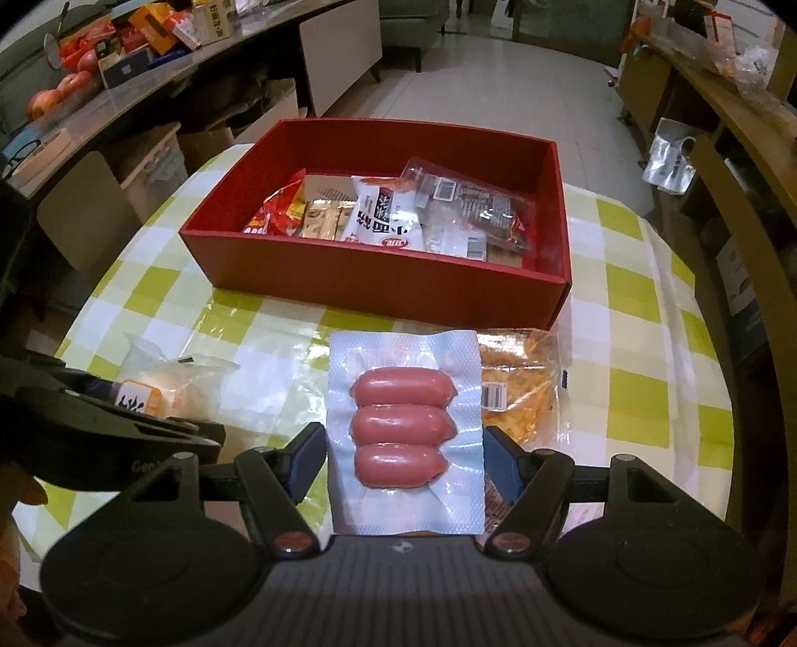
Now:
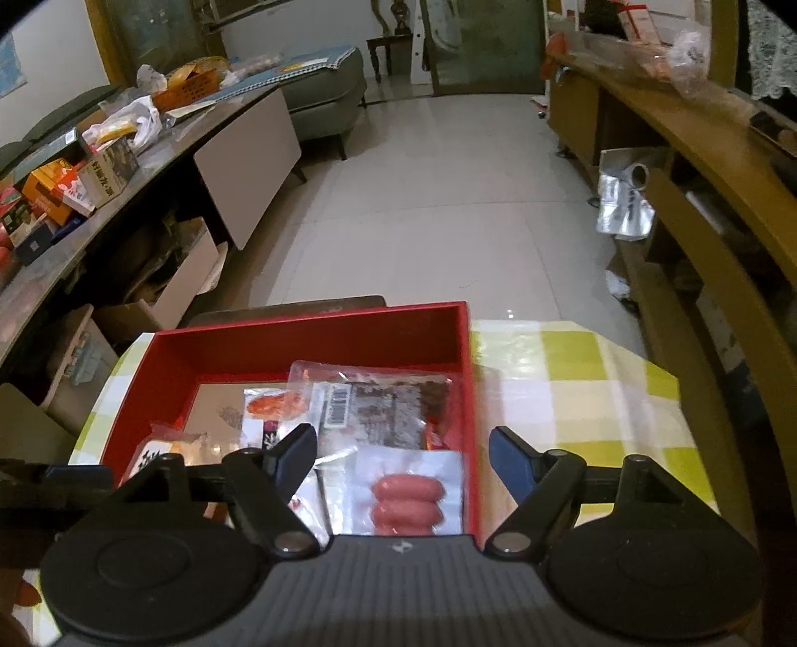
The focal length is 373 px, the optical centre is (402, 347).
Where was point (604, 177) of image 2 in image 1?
[658, 138]
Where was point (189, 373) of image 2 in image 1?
[295, 163]
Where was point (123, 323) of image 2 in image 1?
[197, 150]
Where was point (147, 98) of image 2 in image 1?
out of view
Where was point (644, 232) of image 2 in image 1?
[682, 190]
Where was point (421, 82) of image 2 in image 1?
[501, 26]
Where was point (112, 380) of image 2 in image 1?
[198, 175]
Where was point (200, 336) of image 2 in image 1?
[328, 126]
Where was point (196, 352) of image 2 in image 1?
[314, 142]
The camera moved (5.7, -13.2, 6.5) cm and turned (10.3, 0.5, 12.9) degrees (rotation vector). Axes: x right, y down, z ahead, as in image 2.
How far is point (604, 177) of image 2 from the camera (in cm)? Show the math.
In image 1: (658, 138)
Lens distortion: too large to triangulate
Depth ≈ 63.5 cm
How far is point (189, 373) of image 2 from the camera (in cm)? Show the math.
In image 1: (295, 163)
Lens distortion: too large to triangulate
Depth ≈ 33.2 cm
